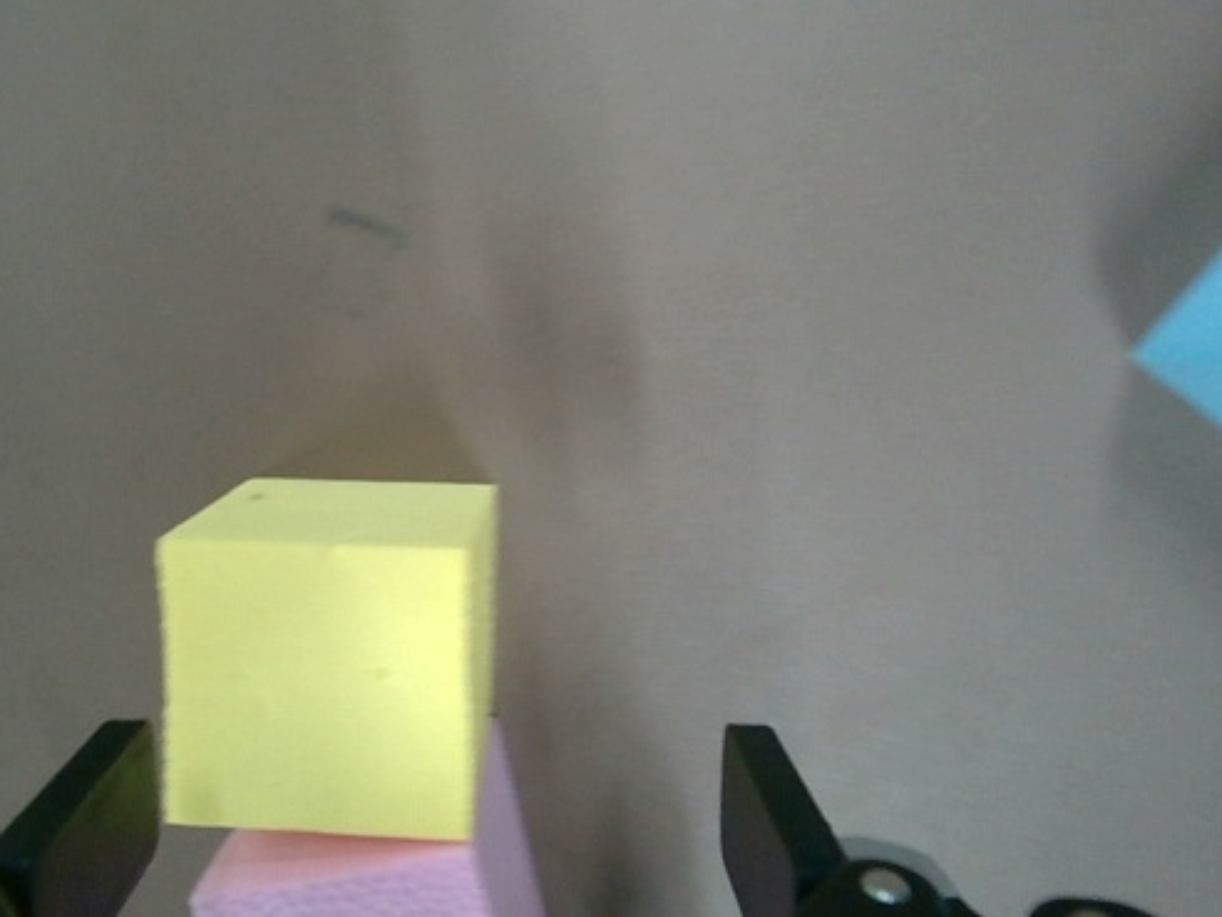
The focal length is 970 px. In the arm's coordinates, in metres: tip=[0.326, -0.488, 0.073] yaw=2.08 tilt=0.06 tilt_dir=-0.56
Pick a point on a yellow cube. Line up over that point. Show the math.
Yellow cube: at (331, 657)
Going straight down, the gripper lands at: (454, 716)
Error right in the image ≈ -0.024 m
Error up in the image ≈ 0.012 m
Image right, in the arm's axes = (cos(yaw), sin(yaw)) = (cos(2.08), sin(2.08)) = (-0.487, 0.873)
Image up, in the arm's axes = (-sin(yaw), cos(yaw)) = (-0.873, -0.487)
Move = error right × image right + error up × image up = -0.024 × (-0.487, 0.873) + 0.012 × (-0.873, -0.487) = (0.001, -0.027) m
Goal = tip + move = (0.326, -0.488) + (0.001, -0.027) = (0.327, -0.515) m
Length of the move = √(0.001² + (-0.027)²) = 0.027 m
Already lined up (within 0.02 m)? 0.027 ≥ 0.02, so no
